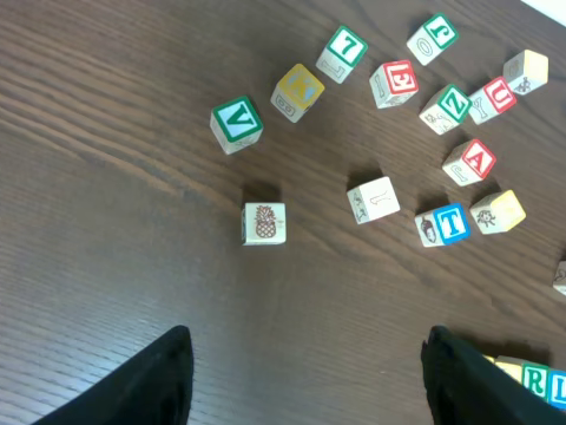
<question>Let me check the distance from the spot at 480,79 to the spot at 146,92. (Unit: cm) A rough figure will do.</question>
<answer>It comes to 33 cm.</answer>
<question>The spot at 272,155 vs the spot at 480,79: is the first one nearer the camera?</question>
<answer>yes</answer>
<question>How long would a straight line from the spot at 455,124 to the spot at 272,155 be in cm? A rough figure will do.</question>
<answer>roughly 17 cm</answer>
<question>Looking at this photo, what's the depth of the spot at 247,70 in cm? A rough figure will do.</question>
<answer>34 cm, roughly.</answer>
